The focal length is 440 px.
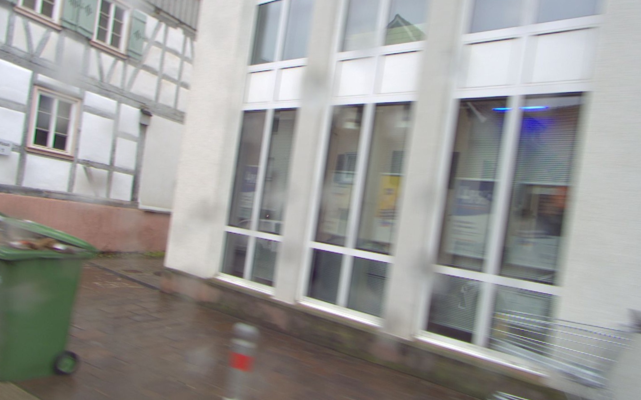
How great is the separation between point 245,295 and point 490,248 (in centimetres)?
340

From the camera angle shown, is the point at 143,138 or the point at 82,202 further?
the point at 143,138

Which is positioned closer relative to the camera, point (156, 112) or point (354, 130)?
point (354, 130)

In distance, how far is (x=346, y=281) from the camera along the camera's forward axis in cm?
574

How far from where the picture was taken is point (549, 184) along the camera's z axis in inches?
188

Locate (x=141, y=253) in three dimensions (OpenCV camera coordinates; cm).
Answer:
(-498, 143, 1212)

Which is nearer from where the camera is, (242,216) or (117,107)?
(242,216)

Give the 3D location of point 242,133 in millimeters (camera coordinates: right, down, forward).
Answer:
(-1280, -1039, 7279)

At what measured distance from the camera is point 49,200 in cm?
1018

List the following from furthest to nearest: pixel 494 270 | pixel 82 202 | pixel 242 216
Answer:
pixel 82 202 > pixel 242 216 > pixel 494 270

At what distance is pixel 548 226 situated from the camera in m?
4.68

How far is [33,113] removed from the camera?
9.86 meters

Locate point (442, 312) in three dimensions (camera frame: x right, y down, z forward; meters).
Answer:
(1.45, 1.29, 5.23)

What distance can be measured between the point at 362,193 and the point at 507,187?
1.78 meters

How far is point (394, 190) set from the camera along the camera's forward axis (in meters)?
5.73

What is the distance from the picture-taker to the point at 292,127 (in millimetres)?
7137

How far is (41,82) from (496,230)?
397 inches

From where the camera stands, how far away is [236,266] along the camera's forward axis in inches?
289

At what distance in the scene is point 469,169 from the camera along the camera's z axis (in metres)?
5.36

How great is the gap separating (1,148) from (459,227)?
9.42 meters

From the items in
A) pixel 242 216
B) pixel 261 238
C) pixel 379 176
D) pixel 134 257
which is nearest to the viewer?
pixel 379 176

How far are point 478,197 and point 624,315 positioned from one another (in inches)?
72.1

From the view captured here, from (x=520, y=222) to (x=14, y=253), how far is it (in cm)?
471
